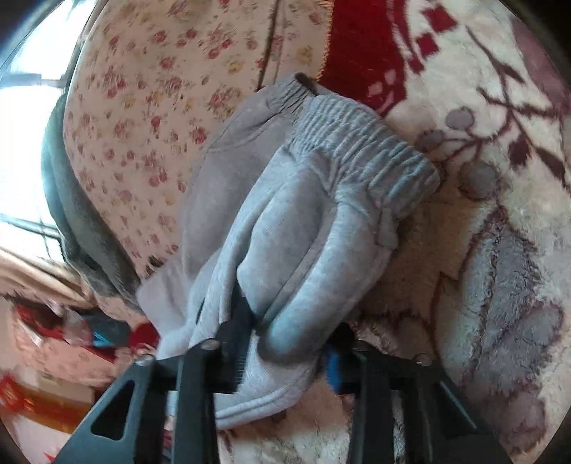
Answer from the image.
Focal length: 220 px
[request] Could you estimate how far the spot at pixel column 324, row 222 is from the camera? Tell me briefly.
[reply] The range from the camera to the spot at pixel column 324, row 222 is 0.098 meters.
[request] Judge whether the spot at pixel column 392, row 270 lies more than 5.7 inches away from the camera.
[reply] Nope.
